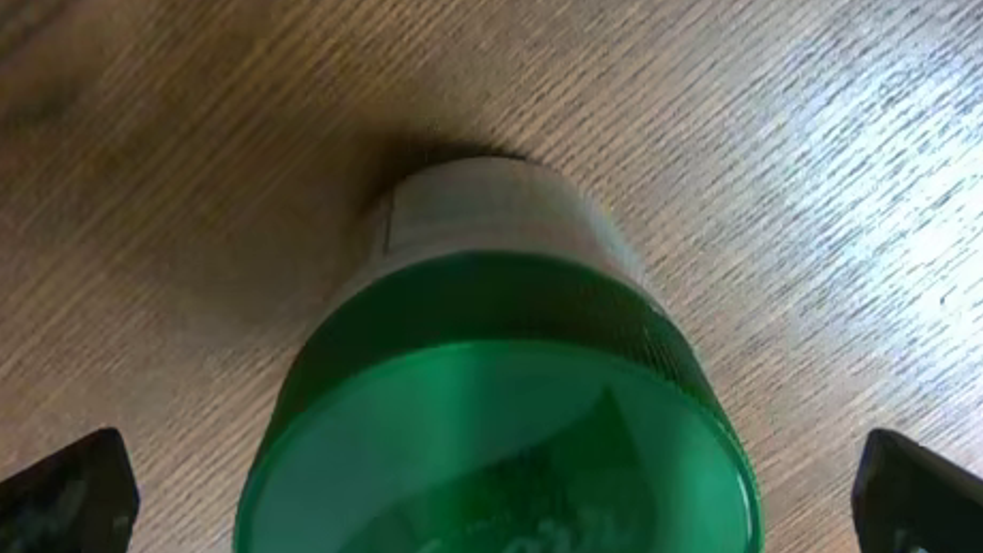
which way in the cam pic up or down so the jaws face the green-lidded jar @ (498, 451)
up
